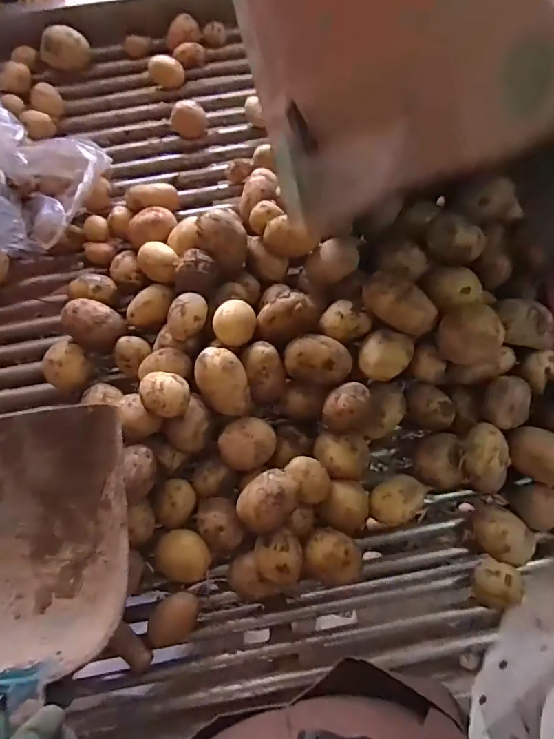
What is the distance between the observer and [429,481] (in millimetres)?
535

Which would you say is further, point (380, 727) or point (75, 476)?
point (75, 476)

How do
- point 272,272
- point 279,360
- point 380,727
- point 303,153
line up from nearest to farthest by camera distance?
point 303,153, point 380,727, point 279,360, point 272,272

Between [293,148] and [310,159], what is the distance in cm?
1.2

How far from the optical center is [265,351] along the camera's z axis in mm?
522

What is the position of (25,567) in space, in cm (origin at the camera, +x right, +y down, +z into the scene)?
(-25.2, 19.8, 45.8)

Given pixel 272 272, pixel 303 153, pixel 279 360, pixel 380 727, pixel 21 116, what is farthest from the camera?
pixel 21 116

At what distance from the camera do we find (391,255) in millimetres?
539

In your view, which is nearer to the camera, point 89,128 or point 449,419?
point 449,419

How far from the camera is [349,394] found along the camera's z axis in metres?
0.499

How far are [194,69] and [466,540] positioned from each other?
2.529 ft

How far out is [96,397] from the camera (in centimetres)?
53.9

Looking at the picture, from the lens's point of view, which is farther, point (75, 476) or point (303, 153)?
point (75, 476)

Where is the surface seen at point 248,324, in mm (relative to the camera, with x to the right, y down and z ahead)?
(-33, -50, 528)

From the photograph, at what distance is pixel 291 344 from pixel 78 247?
0.329 m

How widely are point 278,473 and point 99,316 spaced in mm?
279

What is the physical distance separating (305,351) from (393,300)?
4.10 inches

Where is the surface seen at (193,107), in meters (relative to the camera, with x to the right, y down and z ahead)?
(-0.120, -0.369, 0.684)

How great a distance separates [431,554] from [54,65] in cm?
85.9

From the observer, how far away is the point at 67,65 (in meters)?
0.713

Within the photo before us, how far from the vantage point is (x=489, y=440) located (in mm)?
503

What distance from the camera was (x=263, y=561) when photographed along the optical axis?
471 mm

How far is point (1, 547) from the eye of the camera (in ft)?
1.486
